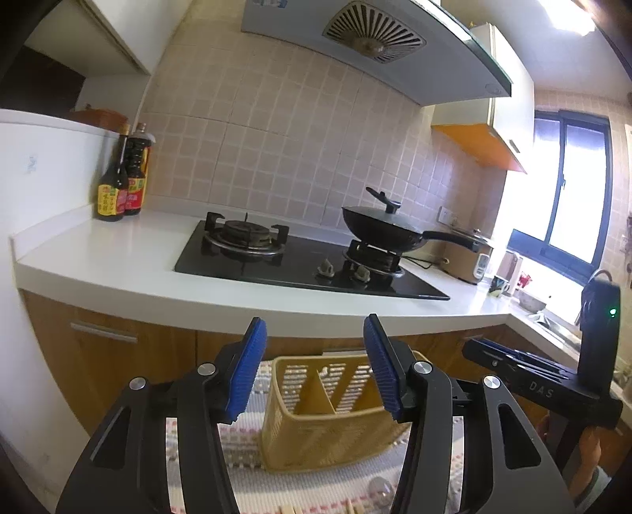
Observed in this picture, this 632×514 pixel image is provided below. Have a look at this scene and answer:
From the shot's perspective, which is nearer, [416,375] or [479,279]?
[416,375]

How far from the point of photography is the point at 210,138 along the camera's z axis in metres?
0.72

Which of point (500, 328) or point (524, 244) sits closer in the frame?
point (500, 328)

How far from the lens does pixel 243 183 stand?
0.82m

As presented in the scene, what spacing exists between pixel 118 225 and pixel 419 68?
1.12 meters

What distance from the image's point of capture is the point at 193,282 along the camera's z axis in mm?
357

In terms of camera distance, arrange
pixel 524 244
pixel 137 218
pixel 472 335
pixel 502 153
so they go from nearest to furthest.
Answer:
pixel 137 218 → pixel 472 335 → pixel 502 153 → pixel 524 244

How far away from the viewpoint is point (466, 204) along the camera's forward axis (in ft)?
4.09

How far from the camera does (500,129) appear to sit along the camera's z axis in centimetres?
69.8

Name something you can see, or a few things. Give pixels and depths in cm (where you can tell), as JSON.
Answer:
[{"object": "yellow slotted utensil basket", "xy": [328, 411]}, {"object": "black gas hob", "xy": [300, 261], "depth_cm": 60.1}, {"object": "lidded wok", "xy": [385, 231], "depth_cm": 66.3}, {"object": "white counter", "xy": [118, 264], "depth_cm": 31.6}]

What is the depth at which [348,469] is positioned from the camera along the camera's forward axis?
22.6 cm

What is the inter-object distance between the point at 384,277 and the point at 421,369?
617 millimetres

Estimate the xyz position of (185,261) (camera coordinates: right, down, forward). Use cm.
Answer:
(-24.1, -0.1, 40.5)

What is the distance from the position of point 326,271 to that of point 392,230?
0.808 feet

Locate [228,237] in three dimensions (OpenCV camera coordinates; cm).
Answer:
(-21.8, -6.1, 57.6)

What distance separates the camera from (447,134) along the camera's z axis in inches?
39.25

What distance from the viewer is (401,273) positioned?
0.75 m

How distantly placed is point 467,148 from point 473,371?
44.97 inches
